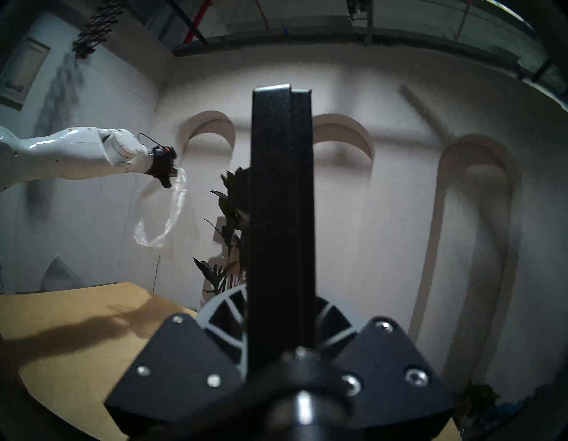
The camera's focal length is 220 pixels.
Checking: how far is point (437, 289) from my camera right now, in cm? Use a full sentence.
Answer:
The camera sees point (437, 289) at a depth of 162 cm.
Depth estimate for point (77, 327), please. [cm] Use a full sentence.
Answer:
Measured from the camera, point (77, 327) is 46 cm away.
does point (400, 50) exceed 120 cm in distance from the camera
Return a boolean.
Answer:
True
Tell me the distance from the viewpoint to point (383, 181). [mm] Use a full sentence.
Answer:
Along the camera's viewing axis, point (383, 181) is 1656 mm out.
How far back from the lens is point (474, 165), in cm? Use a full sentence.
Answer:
In camera coordinates, point (474, 165) has a depth of 162 cm.
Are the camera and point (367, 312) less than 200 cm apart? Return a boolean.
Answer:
True
